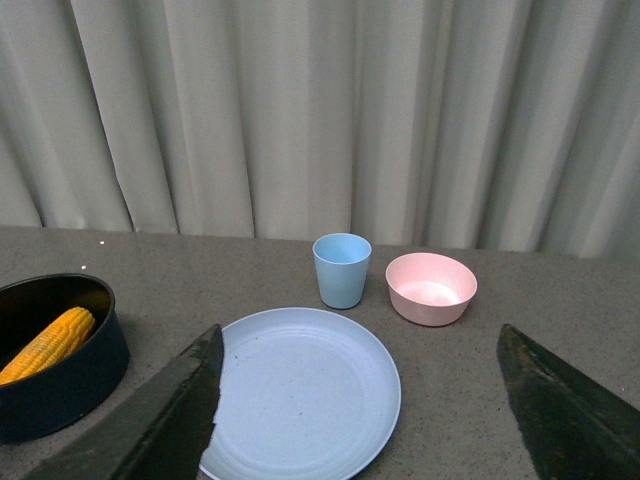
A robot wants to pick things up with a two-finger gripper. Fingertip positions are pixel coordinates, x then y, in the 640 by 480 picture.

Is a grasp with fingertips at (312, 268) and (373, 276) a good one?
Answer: Yes

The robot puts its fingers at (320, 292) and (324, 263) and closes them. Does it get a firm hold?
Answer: Yes

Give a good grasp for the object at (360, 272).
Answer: [[309, 278], [374, 279]]

